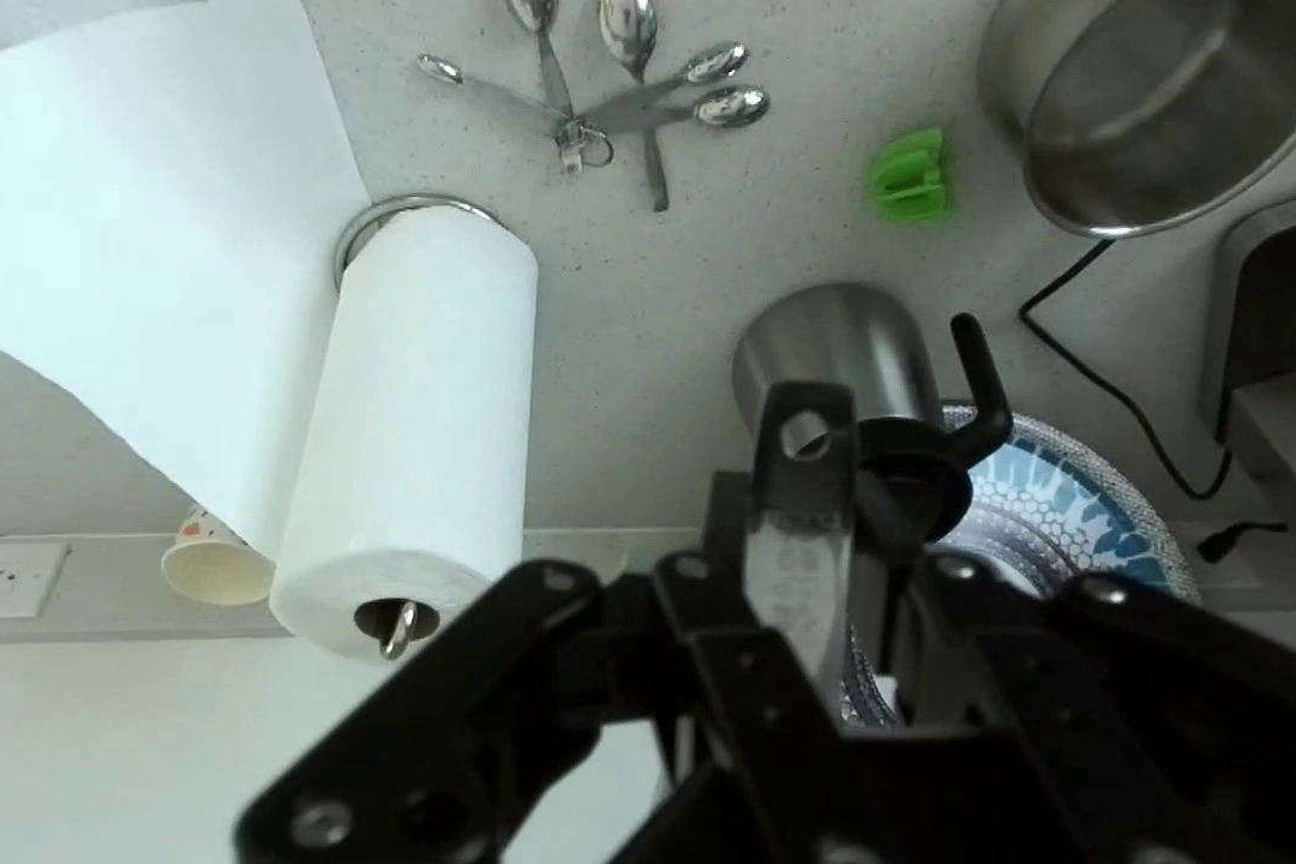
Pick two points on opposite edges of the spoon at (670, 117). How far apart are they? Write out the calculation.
Actual size ≈ 10.9 cm
Edges: (600, 129), (770, 101)
Size in pixels = √((770 - 600)² + (129 - 101)²) = 172 px
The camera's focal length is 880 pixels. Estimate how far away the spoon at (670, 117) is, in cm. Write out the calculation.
Depth = focal length · actual size / size in pixels = 880 · 10.9 / 172 = 55.8 cm
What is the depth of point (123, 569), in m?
0.818
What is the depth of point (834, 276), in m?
0.678
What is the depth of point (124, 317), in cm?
46.6
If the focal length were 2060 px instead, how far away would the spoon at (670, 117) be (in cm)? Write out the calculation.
Depth = focal length · actual size / size in pixels = 2060 · 10.9 / 172 = 130.5 cm
